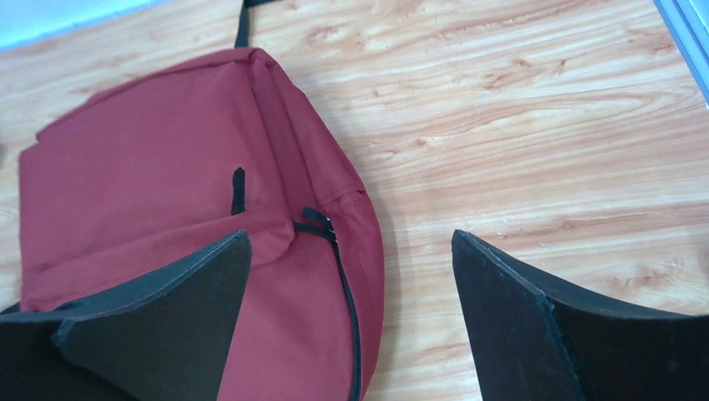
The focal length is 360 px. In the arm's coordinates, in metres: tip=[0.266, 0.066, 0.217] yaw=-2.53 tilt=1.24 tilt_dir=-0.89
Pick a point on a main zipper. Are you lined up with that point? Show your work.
Main zipper: pixel (311, 213)
Spot straight below the gripper: (395, 292)
Gap right in the image: about -0.065 m
Gap up in the image: about 0.064 m
Image right, in the arm's axes = (cos(yaw), sin(yaw)) = (cos(-2.53), sin(-2.53)) = (-0.819, -0.574)
Image up, in the arm's axes = (-sin(yaw), cos(yaw)) = (0.574, -0.819)
Move = gap right * image right + gap up * image up = -0.065 * (-0.819, -0.574) + 0.064 * (0.574, -0.819) = (0.090, -0.015) m
Goal = tip + move = (0.266, 0.066) + (0.090, -0.015) = (0.356, 0.051) m
Distance to move = sqrt(0.090^2 + (-0.015)^2) = 0.091 m
Lined up (within 0.02 m)? 0.091 >= 0.02, so no
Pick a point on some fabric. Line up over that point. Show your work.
Fabric: pixel (129, 166)
Spot straight below the gripper: (395, 292)
Gap right in the image: about -0.219 m
Gap up in the image: about 0.104 m
Image right, in the arm's axes = (cos(yaw), sin(yaw)) = (cos(-2.53), sin(-2.53)) = (-0.819, -0.574)
Image up, in the arm's axes = (-sin(yaw), cos(yaw)) = (0.574, -0.819)
Move = gap right * image right + gap up * image up = -0.219 * (-0.819, -0.574) + 0.104 * (0.574, -0.819) = (0.239, 0.041) m
Goal = tip + move = (0.266, 0.066) + (0.239, 0.041) = (0.505, 0.107) m
Distance to move = sqrt(0.239^2 + 0.041^2) = 0.242 m
Lined up to begin with (within 0.02 m)? 0.242 >= 0.02, so no
